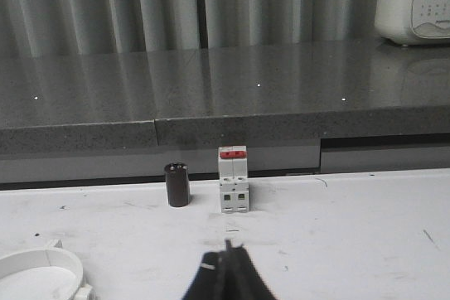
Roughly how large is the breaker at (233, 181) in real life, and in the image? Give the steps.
True size: about 8.1 cm
Edge pixels: (232, 146), (235, 211)
Size in pixels = sqrt((235 - 232)^2 + (211 - 146)^2) = 65 px
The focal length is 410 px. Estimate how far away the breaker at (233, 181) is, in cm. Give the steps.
Distance from the camera = focal length * true size / size in pixels = 410 * 8.1 / 65 = 51.1 cm
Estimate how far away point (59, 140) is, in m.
0.569
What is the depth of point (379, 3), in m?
0.939
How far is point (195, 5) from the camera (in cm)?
107.7
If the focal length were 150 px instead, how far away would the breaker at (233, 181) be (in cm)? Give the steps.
Distance from the camera = focal length * true size / size in pixels = 150 * 8.1 / 65 = 18.7 cm
